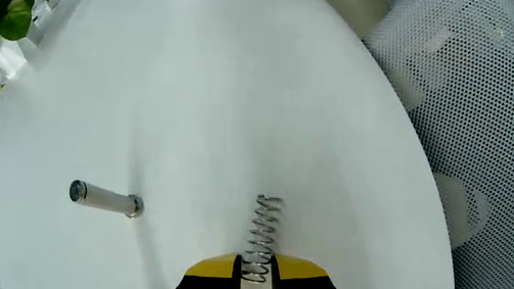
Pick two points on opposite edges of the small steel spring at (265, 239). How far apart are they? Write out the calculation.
True span ≈ 1.5 cm
Endpoints: (251, 236), (275, 242)
Apparent span = √((275 - 251)² + (242 - 236)²) = 25 px
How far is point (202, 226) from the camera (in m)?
0.128
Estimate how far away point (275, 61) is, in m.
0.165
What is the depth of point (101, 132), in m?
0.151
